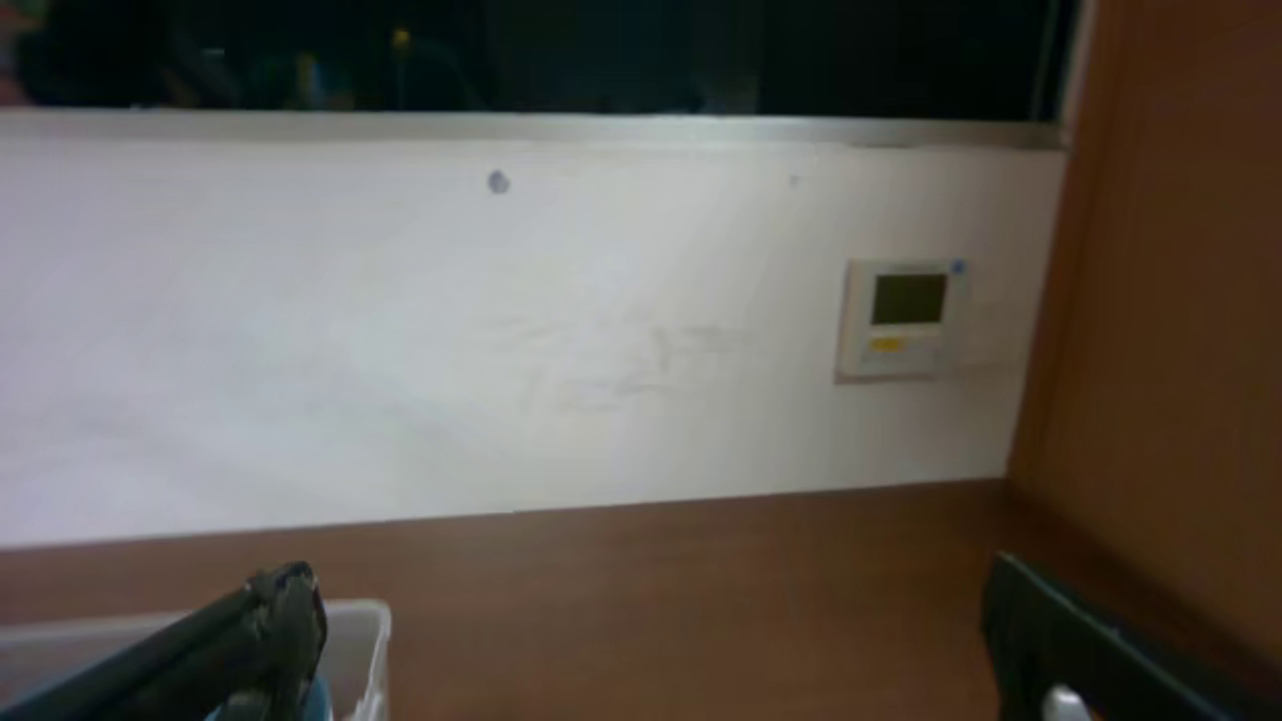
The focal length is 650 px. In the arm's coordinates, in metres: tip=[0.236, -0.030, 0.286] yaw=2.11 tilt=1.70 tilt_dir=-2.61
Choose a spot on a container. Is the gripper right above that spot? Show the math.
Container: pixel (47, 649)
Where the gripper would land: below the picture
Offset right in the picture ≈ -0.324 m
Offset up in the picture ≈ 0.210 m
Picture right, in the arm's axes = (cos(yaw), sin(yaw)) = (cos(2.11), sin(2.11)) = (-0.513, 0.858)
Picture up, in the arm's axes = (-sin(yaw), cos(yaw)) = (-0.858, -0.513)
Move = offset right * picture right + offset up * picture up = -0.324 * (-0.513, 0.858) + 0.210 * (-0.858, -0.513) = (-0.014, -0.386) m
Goal = tip + move = (0.236, -0.030) + (-0.014, -0.386) = (0.222, -0.416) m
Length of the move = sqrt((-0.014)^2 + (-0.386)^2) = 0.386 m
Lined up (within 0.02 m)? 0.386 >= 0.02, so no
